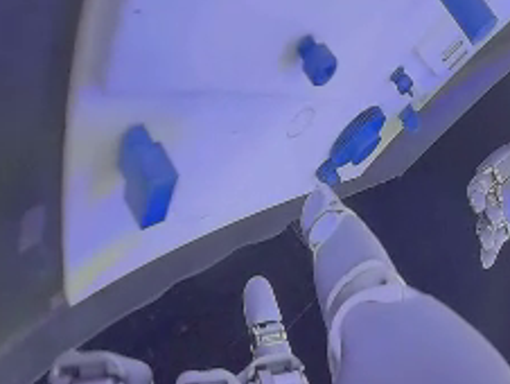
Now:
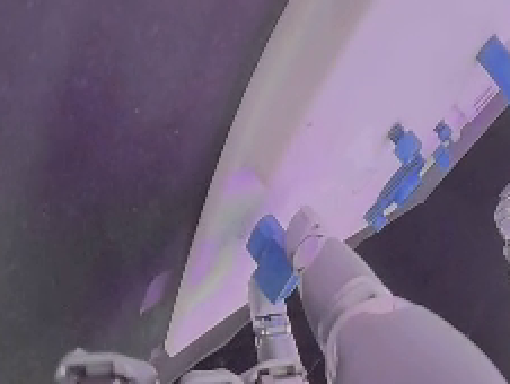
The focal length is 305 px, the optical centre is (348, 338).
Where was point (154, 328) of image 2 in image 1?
[44, 272]
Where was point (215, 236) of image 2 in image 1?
[86, 164]
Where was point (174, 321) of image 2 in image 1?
[66, 266]
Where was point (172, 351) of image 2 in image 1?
[72, 299]
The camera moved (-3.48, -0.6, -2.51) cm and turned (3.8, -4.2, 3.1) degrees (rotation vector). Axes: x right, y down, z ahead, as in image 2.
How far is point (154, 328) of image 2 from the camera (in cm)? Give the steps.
Match in image 1: (44, 272)
Lens distortion: too large to triangulate
Depth ≈ 13.1 cm
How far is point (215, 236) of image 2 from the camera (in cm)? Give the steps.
Match in image 1: (86, 164)
Lens distortion: too large to triangulate
Depth ≈ 10.9 cm
